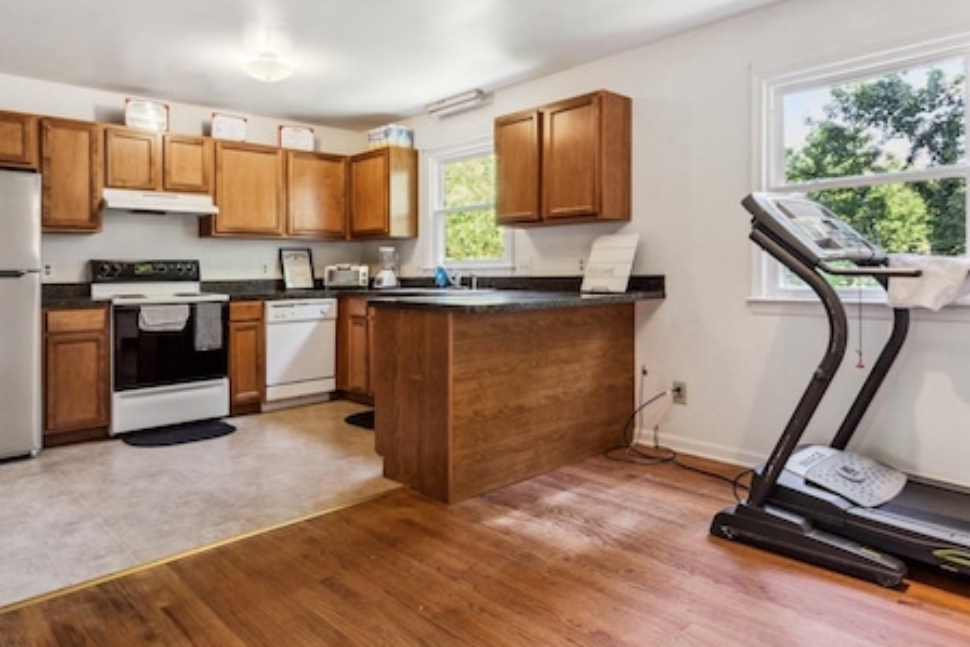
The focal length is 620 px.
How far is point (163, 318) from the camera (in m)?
4.36
